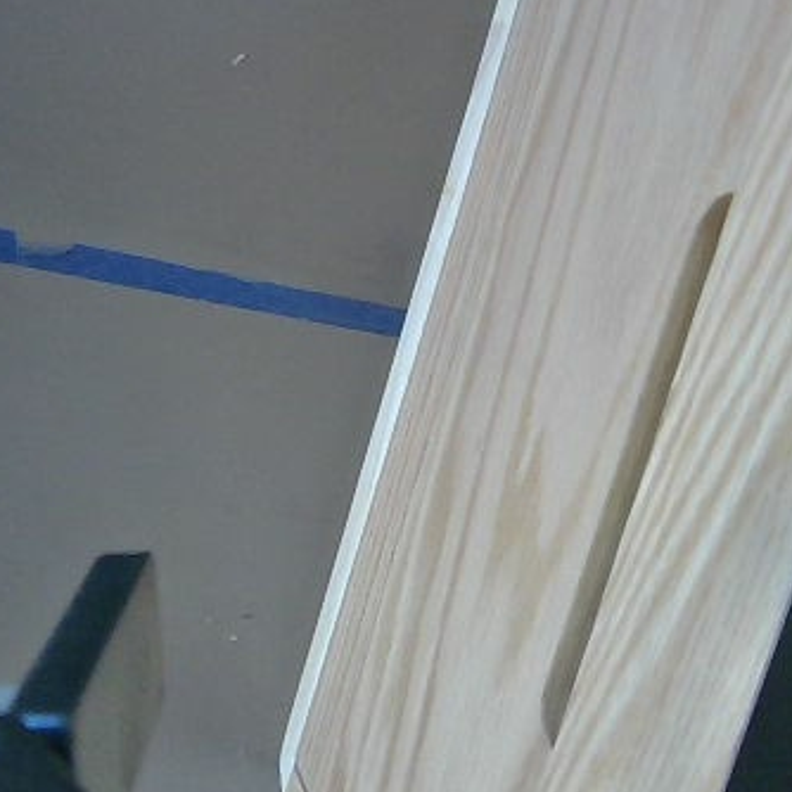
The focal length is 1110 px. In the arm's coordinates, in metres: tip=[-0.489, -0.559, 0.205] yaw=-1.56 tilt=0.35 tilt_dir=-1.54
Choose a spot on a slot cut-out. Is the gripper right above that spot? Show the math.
Slot cut-out: at (636, 463)
Going straight down, the gripper lands at: (238, 318)
Offset right in the picture ≈ 0.058 m
Offset up in the picture ≈ -0.008 m
Picture right, in the arm's axes = (cos(yaw), sin(yaw)) = (cos(-1.56), sin(-1.56)) = (0.011, -1.000)
Picture up, in the arm's axes = (-sin(yaw), cos(yaw)) = (1.000, 0.011)
Move = offset right × picture right + offset up × picture up = 0.058 × (0.011, -1.000) + (-0.008) × (1.000, 0.011) = (-0.007, -0.058) m
New position = tip + move = (-0.489, -0.559) + (-0.007, -0.058) = (-0.496, -0.617) m
Distance to move = √((-0.007)² + (-0.058)²) = 0.058 m
Lined up (within 0.02 m)? 0.058 ≥ 0.02, so no
